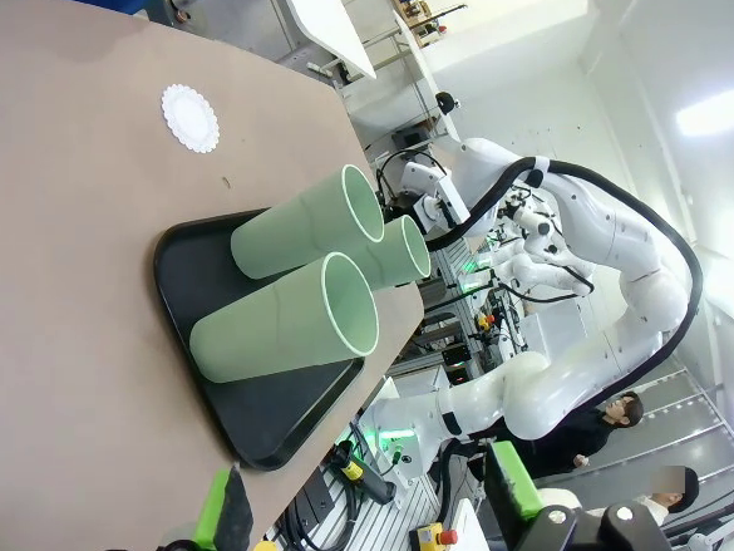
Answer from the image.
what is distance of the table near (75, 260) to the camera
1.0 feet.

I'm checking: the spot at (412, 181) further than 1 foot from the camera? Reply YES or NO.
YES.

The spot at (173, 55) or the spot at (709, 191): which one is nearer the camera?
The spot at (173, 55).

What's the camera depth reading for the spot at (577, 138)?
12.6 feet.

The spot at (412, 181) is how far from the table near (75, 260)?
1.7 feet.

